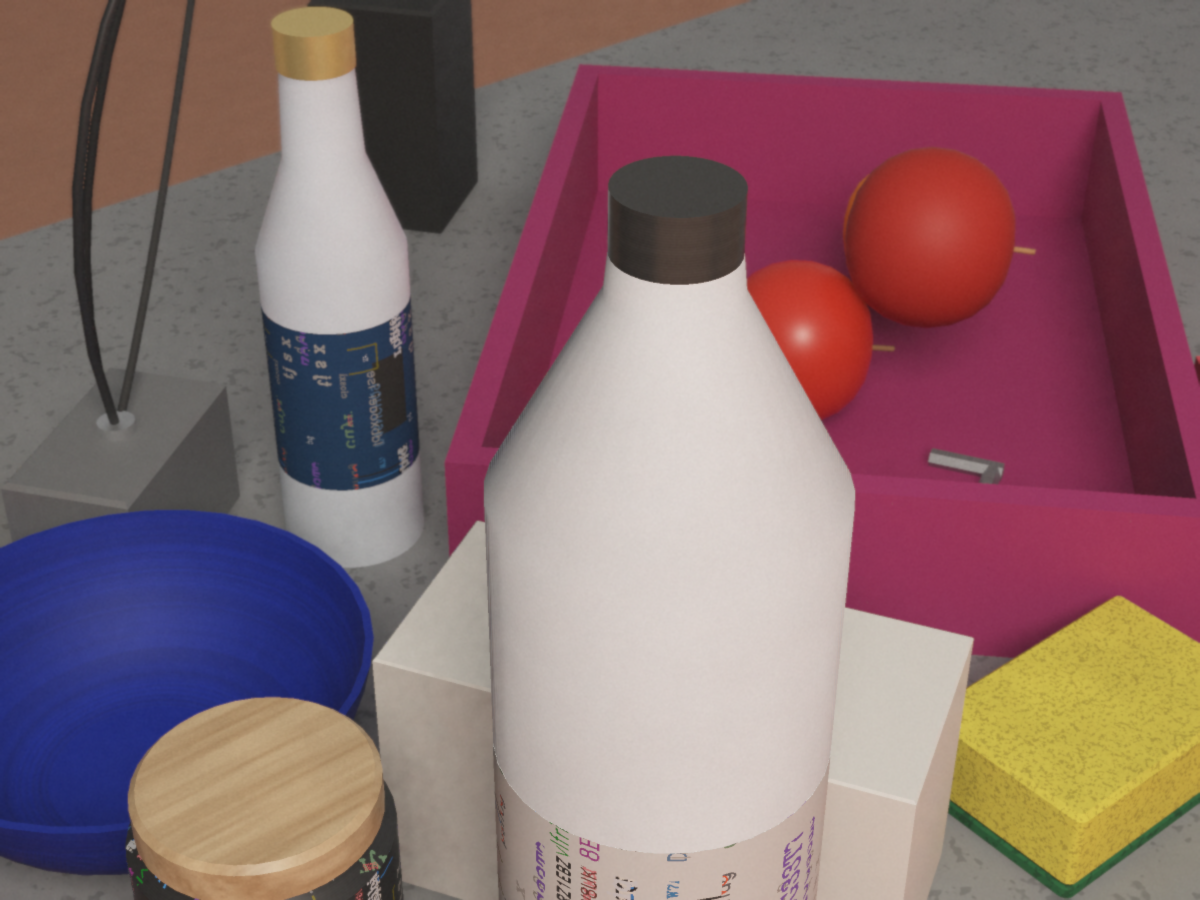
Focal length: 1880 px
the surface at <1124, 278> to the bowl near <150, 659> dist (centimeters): 49.1
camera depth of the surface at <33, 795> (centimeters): 67.9
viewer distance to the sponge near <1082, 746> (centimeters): 65.3
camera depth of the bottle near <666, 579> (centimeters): 40.9
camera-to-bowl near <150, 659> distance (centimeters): 73.1
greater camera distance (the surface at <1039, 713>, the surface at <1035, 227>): surface at <1035, 227>
